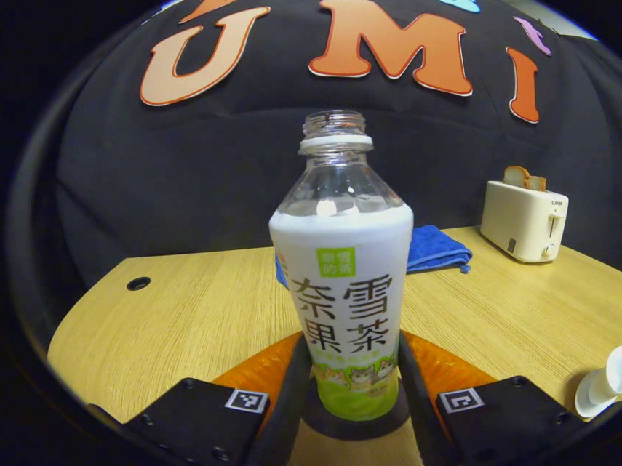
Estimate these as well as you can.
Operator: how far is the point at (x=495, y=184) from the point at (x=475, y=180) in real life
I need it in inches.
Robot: 2.7
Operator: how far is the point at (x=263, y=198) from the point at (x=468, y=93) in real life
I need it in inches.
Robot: 21.6
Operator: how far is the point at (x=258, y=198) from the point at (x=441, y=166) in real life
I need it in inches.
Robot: 16.0
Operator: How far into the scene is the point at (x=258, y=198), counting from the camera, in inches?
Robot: 18.1
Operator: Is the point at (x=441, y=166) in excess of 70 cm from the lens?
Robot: No.
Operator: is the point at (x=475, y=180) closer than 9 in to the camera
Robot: No.
